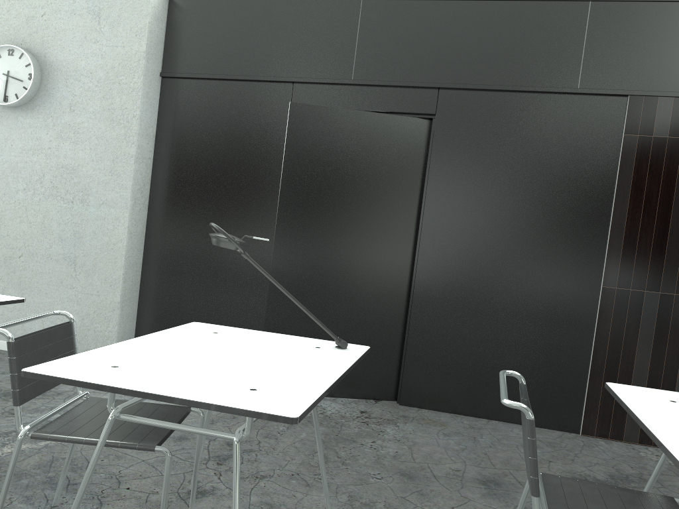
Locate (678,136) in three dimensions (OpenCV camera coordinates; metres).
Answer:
(1.90, -0.66, 3.30)

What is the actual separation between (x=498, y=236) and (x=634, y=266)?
77cm

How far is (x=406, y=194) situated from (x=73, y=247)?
2241 millimetres

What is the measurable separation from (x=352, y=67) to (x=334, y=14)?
1.23 ft

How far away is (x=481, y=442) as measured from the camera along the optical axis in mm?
3179

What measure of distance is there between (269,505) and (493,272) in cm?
195

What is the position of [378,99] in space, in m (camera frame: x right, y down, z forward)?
(0.24, -0.98, 3.71)

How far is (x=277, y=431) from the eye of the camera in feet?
9.96

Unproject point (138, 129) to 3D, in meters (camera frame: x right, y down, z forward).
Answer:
(-1.32, -0.82, 3.85)

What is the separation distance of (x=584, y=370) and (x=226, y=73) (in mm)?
2931

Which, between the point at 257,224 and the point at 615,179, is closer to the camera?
the point at 615,179

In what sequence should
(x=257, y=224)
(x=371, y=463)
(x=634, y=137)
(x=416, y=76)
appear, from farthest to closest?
(x=257, y=224), (x=416, y=76), (x=634, y=137), (x=371, y=463)

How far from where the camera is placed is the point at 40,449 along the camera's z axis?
8.30 ft

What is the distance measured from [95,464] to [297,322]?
2.20 meters

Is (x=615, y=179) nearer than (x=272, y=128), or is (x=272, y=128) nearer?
(x=615, y=179)

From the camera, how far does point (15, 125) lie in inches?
159

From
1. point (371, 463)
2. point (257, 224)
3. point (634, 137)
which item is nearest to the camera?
point (371, 463)

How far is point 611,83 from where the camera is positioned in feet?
11.1

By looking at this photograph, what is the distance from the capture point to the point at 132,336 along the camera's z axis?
408 cm

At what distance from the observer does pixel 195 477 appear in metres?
2.03

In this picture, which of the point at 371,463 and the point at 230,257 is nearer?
the point at 371,463

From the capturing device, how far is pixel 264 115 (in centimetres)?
387

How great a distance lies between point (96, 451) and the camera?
1486 mm
